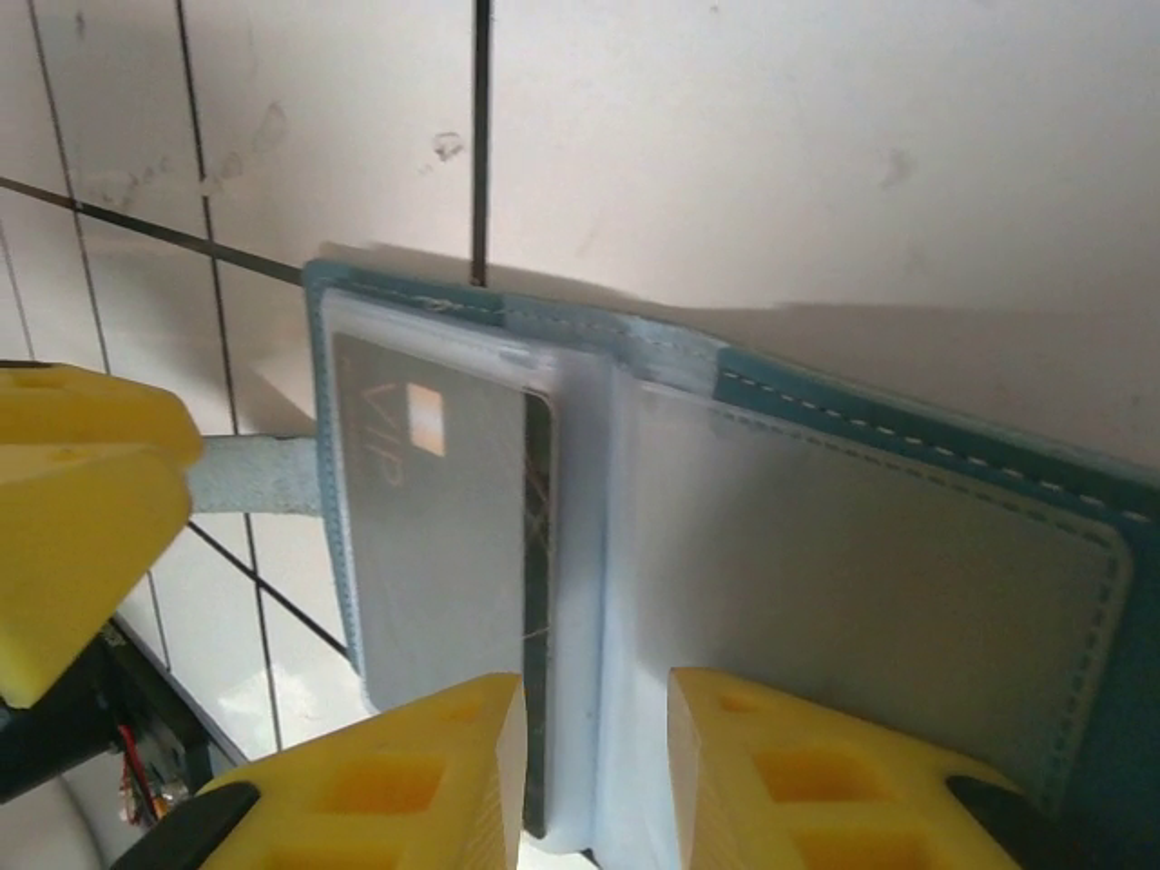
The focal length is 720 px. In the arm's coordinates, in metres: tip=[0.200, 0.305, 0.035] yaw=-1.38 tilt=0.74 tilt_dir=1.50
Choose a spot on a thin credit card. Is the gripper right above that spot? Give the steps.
Thin credit card: at (448, 448)
Spot straight below the gripper: (659, 658)
Gap right in the picture ≈ -0.035 m
Gap up in the picture ≈ 0.027 m
Picture right, in the arm's axes = (cos(yaw), sin(yaw)) = (cos(-1.38), sin(-1.38)) = (0.190, -0.982)
Picture up, in the arm's axes = (-sin(yaw), cos(yaw)) = (0.982, 0.190)
Move = gap right · picture right + gap up · picture up = -0.035 · (0.190, -0.982) + 0.027 · (0.982, 0.190) = (0.020, 0.040) m
Target = tip + move = (0.200, 0.305) + (0.020, 0.040) = (0.220, 0.345) m
Length of the move = √(0.020² + 0.040²) = 0.045 m
Lined up (within 0.02 m)? 0.045 ≥ 0.02, so no
